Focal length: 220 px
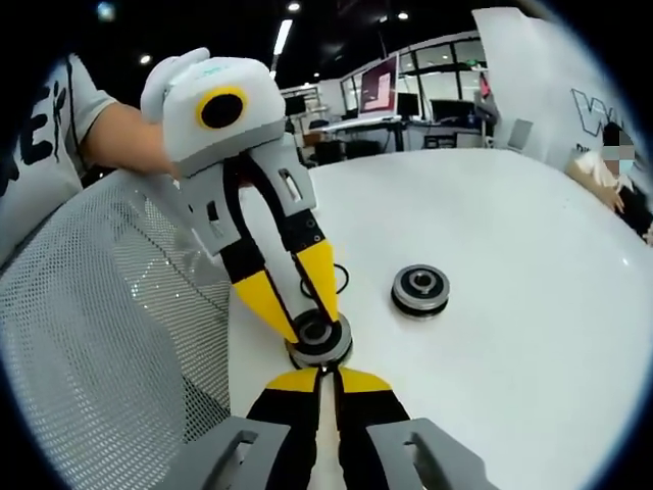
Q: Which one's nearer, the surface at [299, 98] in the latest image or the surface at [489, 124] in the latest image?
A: the surface at [489, 124] in the latest image
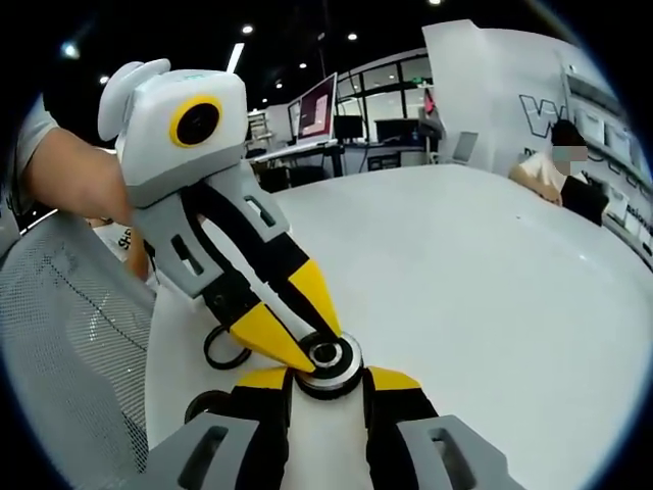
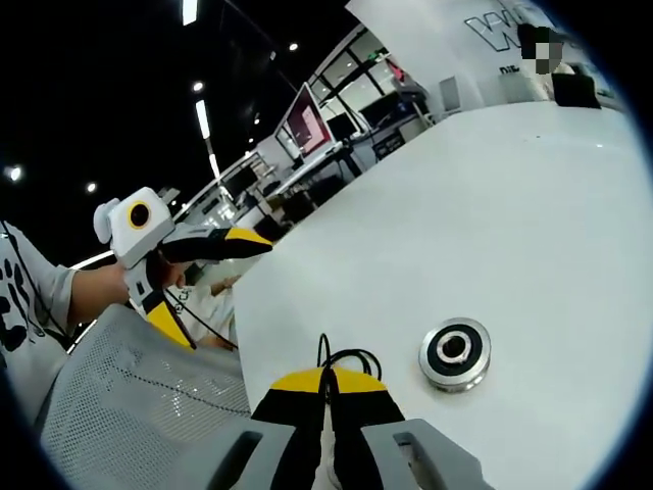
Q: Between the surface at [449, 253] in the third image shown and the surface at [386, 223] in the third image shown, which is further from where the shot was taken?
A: the surface at [386, 223] in the third image shown
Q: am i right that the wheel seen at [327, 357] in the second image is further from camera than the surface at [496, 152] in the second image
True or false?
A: false
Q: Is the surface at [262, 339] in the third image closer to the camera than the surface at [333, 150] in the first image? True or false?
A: true
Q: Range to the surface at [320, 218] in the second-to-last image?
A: 347 mm
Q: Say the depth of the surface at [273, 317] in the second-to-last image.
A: 101 mm
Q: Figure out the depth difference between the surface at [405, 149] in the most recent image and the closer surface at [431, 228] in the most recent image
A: 371 mm
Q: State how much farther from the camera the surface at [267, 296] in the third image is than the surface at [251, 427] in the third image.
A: 282 mm
